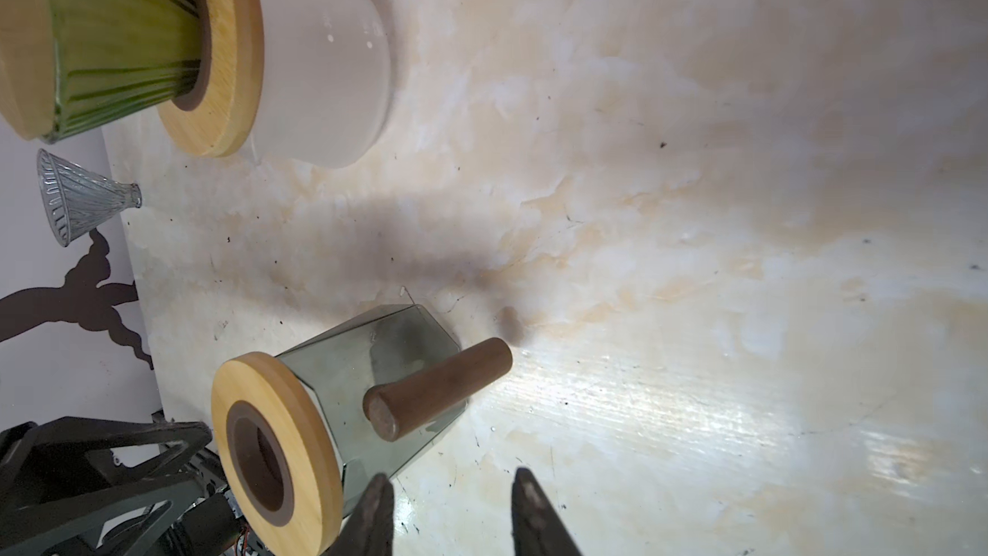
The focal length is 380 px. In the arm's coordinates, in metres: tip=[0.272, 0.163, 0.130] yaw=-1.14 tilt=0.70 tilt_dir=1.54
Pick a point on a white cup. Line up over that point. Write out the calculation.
White cup: at (328, 71)
Going straight down, the gripper lands at: (590, 347)
Gap right in the picture ~ -0.120 m
Gap up in the picture ~ 0.127 m
Picture right, in the arm's axes = (cos(yaw), sin(yaw)) = (cos(-1.14), sin(-1.14)) = (0.418, -0.909)
Picture up, in the arm's axes = (-sin(yaw), cos(yaw)) = (0.909, 0.418)
Move = gap right * picture right + gap up * picture up = -0.120 * (0.418, -0.909) + 0.127 * (0.909, 0.418) = (0.065, 0.162) m
Target = tip + move = (0.272, 0.163) + (0.065, 0.162) = (0.337, 0.325) m
Length of the move = sqrt(0.065**2 + 0.162**2) = 0.175 m
Lined up to begin with (within 0.02 m)? 0.175 >= 0.02, so no
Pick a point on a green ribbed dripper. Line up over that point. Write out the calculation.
Green ribbed dripper: at (118, 48)
Going straight down, the gripper lands at: (590, 347)
Gap right in the picture ~ -0.130 m
Gap up in the picture ~ 0.116 m
Picture right, in the arm's axes = (cos(yaw), sin(yaw)) = (cos(-1.14), sin(-1.14)) = (0.418, -0.909)
Picture up, in the arm's axes = (-sin(yaw), cos(yaw)) = (0.909, 0.418)
Move = gap right * picture right + gap up * picture up = -0.130 * (0.418, -0.909) + 0.116 * (0.909, 0.418) = (0.051, 0.167) m
Target = tip + move = (0.272, 0.163) + (0.051, 0.167) = (0.323, 0.330) m
Length of the move = sqrt(0.051**2 + 0.167**2) = 0.175 m
Lined up to begin with (within 0.02 m)? 0.175 >= 0.02, so no
